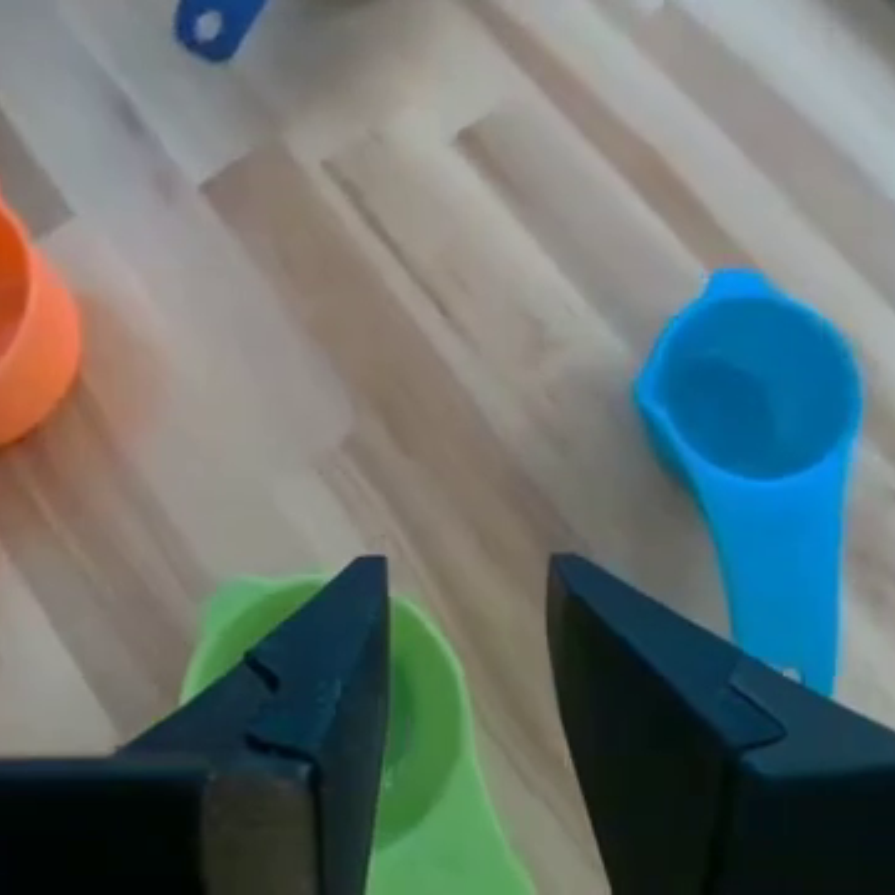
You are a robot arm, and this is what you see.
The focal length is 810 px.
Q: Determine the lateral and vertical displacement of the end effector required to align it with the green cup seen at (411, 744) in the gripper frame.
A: left: 0.3 in, then down: 4.0 in
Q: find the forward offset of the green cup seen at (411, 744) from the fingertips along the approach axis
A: about 3.5 in
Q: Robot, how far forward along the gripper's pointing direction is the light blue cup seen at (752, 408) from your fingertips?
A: about 6.4 in
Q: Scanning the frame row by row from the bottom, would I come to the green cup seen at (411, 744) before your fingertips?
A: yes
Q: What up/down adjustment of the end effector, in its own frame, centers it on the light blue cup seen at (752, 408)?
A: down: 1.0 in
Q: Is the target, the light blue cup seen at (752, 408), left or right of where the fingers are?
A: right
